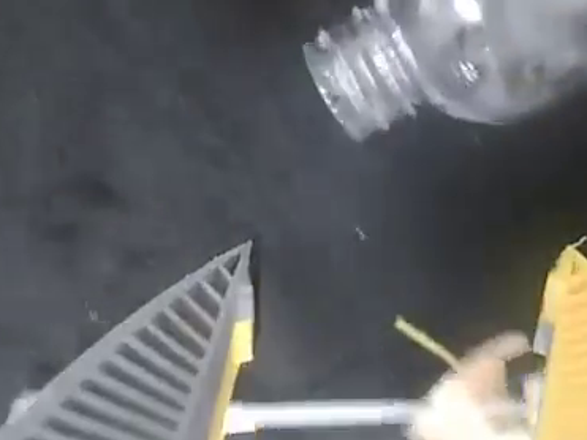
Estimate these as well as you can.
(1) Need to know if pixel 394,168 is further from the camera than pixel 345,429.
Solution: Nope
(2) How far does the camera sit from pixel 208,393 (centimeters)?
Solution: About 10 cm from the camera.
(3) Can you tell how far pixel 345,326 is from the camera (centimeters)?
Solution: It's 19 cm away.
